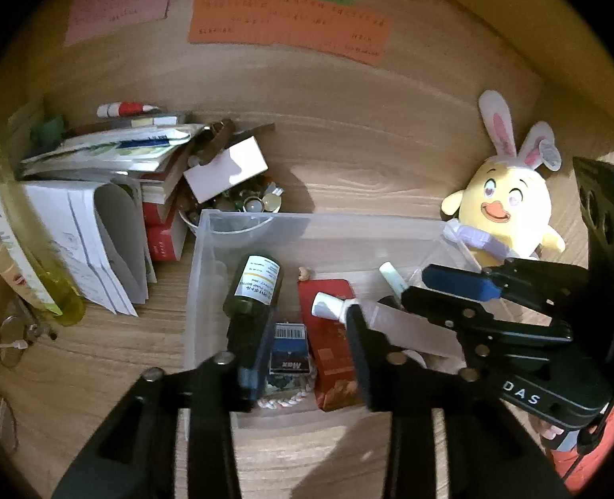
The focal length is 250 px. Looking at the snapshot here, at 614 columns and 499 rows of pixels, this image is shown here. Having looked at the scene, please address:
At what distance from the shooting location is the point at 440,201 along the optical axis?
1.216ft

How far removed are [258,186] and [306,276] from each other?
4.24 inches

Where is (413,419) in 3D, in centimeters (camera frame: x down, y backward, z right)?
(4.6, -5.0, 2.9)

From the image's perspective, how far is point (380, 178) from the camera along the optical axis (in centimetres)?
32.4

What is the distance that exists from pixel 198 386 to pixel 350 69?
0.970ft

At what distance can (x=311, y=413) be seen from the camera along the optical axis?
0.513 ft

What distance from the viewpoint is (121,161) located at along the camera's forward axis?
12.1 cm

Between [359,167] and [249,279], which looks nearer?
[249,279]

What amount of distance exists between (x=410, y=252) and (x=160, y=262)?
0.928 feet

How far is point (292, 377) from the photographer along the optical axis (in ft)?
0.524

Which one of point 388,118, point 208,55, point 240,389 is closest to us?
point 240,389

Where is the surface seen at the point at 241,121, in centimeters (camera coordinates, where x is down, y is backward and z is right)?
(-14.2, -23.8, -7.3)

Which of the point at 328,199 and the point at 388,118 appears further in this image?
the point at 328,199

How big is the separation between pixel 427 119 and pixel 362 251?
20.4 centimetres

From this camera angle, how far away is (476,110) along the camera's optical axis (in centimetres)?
25.4

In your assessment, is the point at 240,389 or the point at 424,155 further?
the point at 424,155

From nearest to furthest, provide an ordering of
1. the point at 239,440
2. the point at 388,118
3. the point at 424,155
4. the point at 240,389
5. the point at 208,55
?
1. the point at 240,389
2. the point at 239,440
3. the point at 208,55
4. the point at 388,118
5. the point at 424,155

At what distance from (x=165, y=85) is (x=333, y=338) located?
11.93 inches

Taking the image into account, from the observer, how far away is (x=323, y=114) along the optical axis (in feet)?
0.818

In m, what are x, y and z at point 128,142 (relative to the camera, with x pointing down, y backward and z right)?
(-0.081, -0.135, -0.136)

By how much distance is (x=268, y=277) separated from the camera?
0.629ft

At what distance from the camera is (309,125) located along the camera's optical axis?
10.11 inches

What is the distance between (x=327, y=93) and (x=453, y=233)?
0.212 metres
